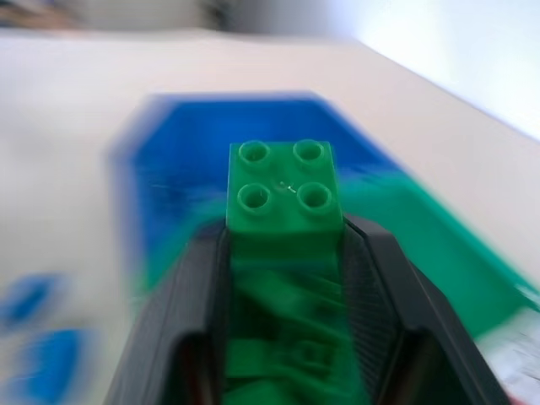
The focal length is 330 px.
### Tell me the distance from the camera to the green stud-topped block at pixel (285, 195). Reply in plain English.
About 0.090m from the camera.

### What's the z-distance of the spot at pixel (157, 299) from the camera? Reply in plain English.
Close to 0.061m.

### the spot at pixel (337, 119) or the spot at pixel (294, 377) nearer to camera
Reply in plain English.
the spot at pixel (294, 377)

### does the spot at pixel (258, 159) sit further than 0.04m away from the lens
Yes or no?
yes

